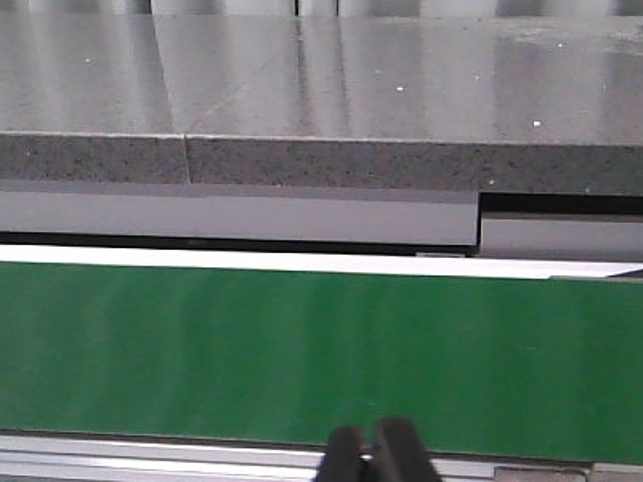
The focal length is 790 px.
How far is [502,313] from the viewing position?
0.387 meters

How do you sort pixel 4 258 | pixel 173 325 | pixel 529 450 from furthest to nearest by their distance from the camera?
pixel 4 258 → pixel 173 325 → pixel 529 450

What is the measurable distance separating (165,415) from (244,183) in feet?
0.998

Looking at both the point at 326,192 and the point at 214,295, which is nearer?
the point at 214,295

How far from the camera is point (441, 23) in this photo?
1.065 metres

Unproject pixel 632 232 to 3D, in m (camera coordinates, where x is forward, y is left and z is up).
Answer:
(0.585, -0.234, 0.006)

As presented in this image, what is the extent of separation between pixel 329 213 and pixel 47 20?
0.692 meters

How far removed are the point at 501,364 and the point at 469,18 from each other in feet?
2.726

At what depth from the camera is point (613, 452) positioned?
0.287m

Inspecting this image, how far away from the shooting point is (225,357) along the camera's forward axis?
36.0cm

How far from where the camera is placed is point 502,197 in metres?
0.594

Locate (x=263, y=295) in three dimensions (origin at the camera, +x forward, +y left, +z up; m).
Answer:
(0.414, 0.030, -0.029)

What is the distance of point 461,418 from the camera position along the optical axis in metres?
0.311

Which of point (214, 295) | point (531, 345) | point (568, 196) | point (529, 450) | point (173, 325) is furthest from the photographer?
point (568, 196)

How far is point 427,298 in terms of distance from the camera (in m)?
0.403

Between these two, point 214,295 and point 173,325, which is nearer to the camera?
point 173,325

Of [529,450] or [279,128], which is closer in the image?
[529,450]

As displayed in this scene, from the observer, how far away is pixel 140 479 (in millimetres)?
315

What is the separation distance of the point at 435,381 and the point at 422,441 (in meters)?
0.040

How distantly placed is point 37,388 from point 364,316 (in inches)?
5.97

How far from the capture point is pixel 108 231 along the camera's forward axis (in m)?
0.654

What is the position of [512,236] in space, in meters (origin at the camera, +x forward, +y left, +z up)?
(0.602, -0.147, 0.004)

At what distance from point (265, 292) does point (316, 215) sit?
0.207 m
